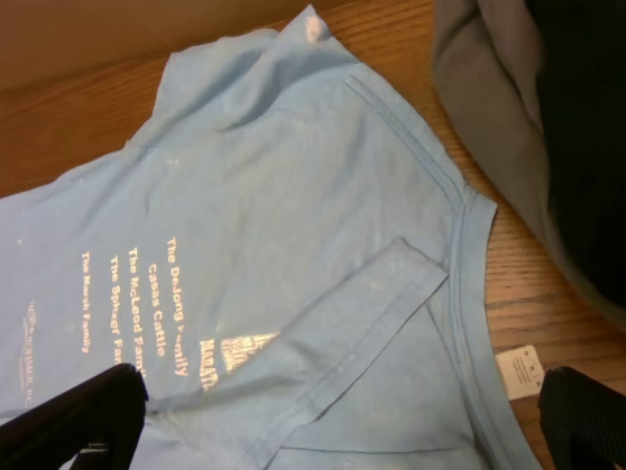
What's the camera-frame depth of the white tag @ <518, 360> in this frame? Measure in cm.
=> about 24.8 cm
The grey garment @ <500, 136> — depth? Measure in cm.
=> about 23.6 cm
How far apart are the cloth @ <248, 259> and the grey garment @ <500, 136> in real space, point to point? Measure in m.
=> about 0.196 m
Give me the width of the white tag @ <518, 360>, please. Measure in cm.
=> about 2.3 cm
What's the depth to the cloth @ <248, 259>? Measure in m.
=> about 0.323 m
